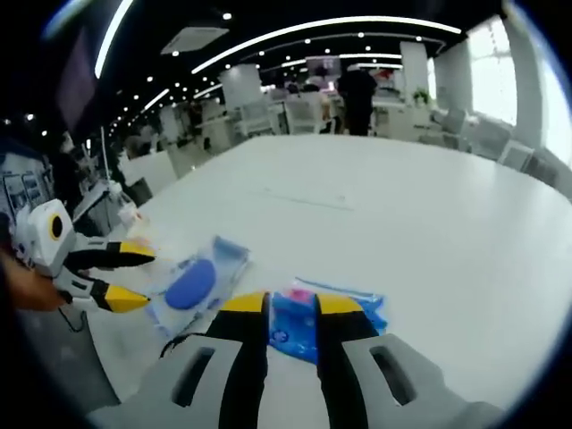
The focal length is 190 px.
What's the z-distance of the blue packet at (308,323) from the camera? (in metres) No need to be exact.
Approximately 0.19 m
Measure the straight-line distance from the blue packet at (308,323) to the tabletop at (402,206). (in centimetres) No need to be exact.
Approximately 31 cm
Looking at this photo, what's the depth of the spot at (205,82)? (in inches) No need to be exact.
Approximately 167 in
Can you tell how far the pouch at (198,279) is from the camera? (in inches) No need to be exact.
Approximately 11 in
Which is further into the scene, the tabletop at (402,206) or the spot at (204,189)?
The spot at (204,189)
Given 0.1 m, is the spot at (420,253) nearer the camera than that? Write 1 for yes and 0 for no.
0
